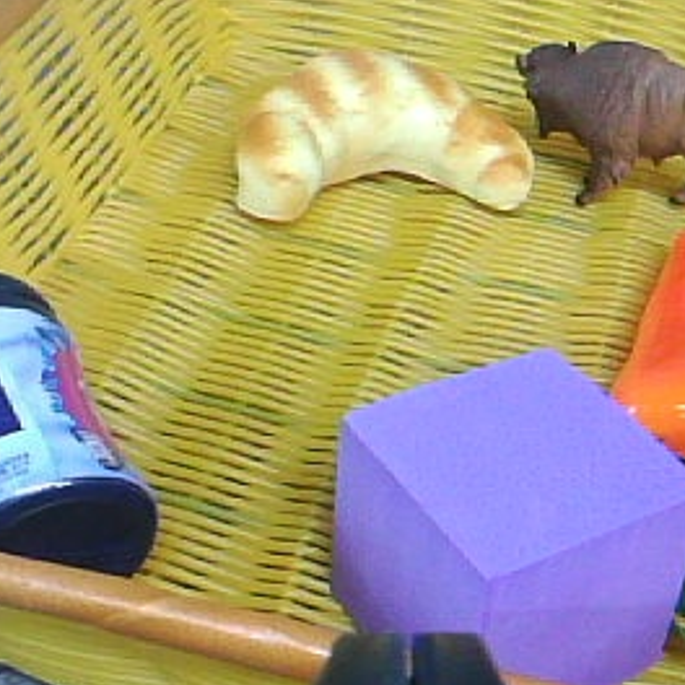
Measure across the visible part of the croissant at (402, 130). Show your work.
Real size: about 10.0 cm
Edges: (239, 138), (509, 125)
Apparent size = sqrt((509 - 239)^2 + (138 - 125)^2) = 270 px
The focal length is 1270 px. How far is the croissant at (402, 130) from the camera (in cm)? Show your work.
Depth = focal length * real size / apparent size = 1270 * 10.0 / 270 = 47.0 cm
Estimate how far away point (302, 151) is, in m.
0.435
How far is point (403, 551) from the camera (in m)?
0.283
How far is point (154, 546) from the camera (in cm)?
30.0
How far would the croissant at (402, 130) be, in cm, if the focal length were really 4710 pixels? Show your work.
Depth = focal length * real size / apparent size = 4710 * 10.0 / 270 = 174.4 cm
